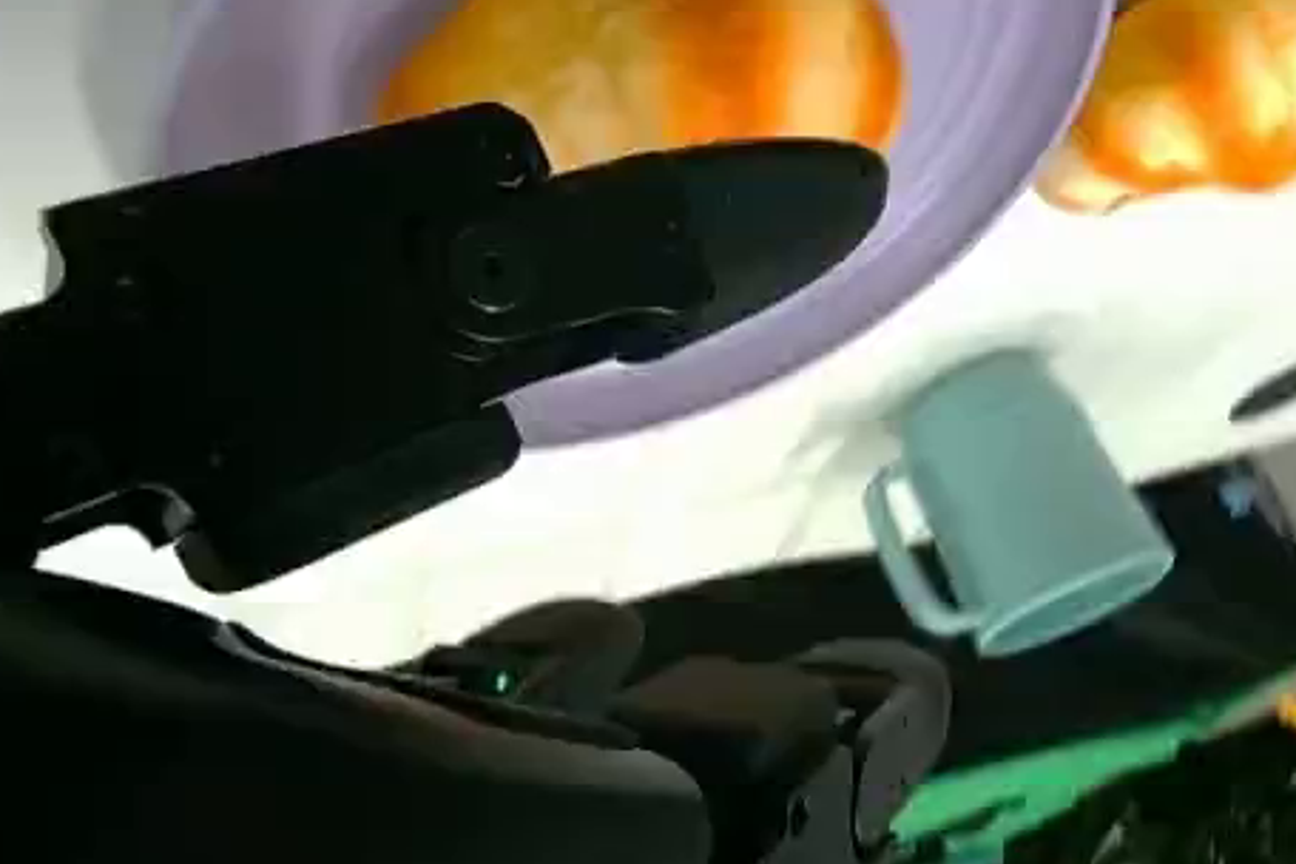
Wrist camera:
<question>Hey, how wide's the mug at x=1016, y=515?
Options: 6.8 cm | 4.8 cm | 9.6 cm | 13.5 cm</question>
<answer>9.6 cm</answer>
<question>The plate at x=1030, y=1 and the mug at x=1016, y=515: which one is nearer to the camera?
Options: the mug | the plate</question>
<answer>the plate</answer>
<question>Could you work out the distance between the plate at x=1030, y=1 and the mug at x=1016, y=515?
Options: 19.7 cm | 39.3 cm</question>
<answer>19.7 cm</answer>
